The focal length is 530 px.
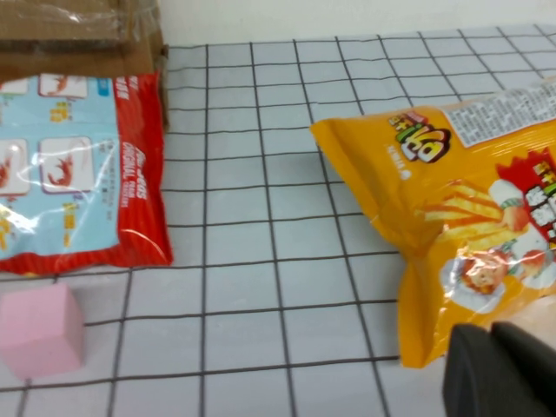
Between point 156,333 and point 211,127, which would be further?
point 211,127

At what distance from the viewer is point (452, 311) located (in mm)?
288

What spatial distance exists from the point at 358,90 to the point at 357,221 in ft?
0.622

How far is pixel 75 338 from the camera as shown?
300 mm

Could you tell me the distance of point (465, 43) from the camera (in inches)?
23.98

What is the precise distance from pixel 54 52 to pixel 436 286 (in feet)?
1.019

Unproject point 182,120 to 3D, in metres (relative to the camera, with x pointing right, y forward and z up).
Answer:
(-0.086, 0.486, 0.092)

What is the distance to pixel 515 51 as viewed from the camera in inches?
23.58

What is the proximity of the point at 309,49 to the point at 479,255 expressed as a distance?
0.373 meters

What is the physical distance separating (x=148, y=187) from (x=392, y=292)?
0.174 m

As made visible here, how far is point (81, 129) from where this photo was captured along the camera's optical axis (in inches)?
13.45

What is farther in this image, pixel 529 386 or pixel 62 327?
pixel 62 327

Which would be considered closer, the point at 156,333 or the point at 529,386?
the point at 529,386

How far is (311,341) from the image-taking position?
319 millimetres

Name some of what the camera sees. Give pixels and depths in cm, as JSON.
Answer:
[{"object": "large orange chip bag", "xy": [473, 239], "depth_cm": 29.2}]

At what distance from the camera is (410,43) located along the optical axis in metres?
0.605

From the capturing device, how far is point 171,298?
1.114 feet

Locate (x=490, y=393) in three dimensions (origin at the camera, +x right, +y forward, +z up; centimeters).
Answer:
(3.5, 8.7, -2.8)
